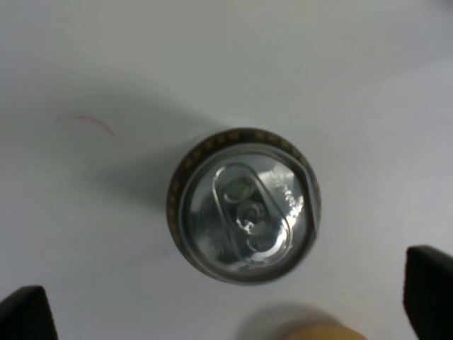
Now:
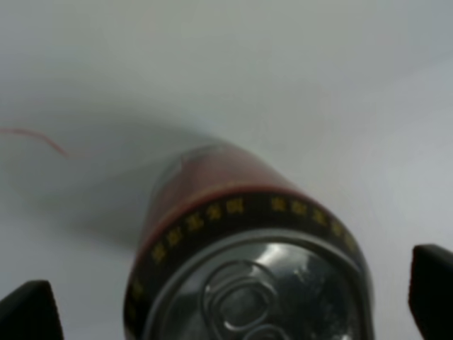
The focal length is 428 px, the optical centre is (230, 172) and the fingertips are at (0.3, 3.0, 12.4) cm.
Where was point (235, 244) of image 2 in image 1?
[234, 154]
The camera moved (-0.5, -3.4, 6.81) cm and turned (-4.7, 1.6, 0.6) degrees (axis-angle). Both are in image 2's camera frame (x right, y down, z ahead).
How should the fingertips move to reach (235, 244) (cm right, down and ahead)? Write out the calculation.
In image 1: (234, 154)
Lens distortion: small
With the camera's turn undone = (234, 154) rotated by (4.7, -1.6, -0.6) degrees = (222, 119)
Parallax in y = 119 - 244 = -125 px
Pixels from centre = 119 - 172 = -53 px
Depth = (focal length × move down - pixels from centre × move ahead) / parallax = (428 × (-3.4) - (-53) × 6.81) / (-125) = (-1455.2 - (-360.93)) / (-125) = -1094.27 / (-125) = 8.8 cm
Right of the camera = (x - centre x) × depth / focal length = (235 - 230) × 8.8 / 428 = 0.1 cm
Down from the camera = (y - centre y) × depth / focal length = (244 - 172) × 8.8 / 428 = 1.5 cm
Offset = (right, down, depth) - fingertips = (0.1, 1.5, 8.8) - (0.3, 3.0, 12.4) = (-0.2, -1.5, -3.6) cm
Between the fingers? no
